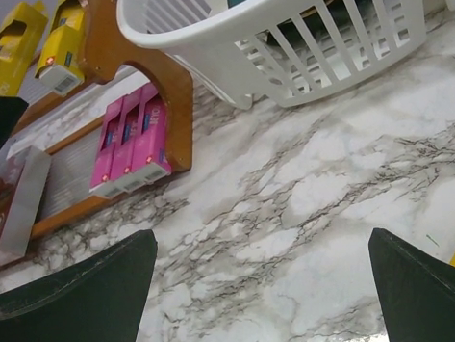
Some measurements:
What is the fingertip distance to the yellow carton at (0, 74)? (in centimetres) Roughly is fine. Format: JSON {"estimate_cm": 40}
Along the gripper's forward direction, how far do the fingertips have left to the pink carton at (101, 187)? (in centimetres) Roughly is fine. Format: JSON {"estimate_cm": 24}
How far left or right should I steer the arm to line up with the pink carton at (101, 187)? (in centimetres) Roughly is fine. Format: JSON Use signs: + is left. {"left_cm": 22}
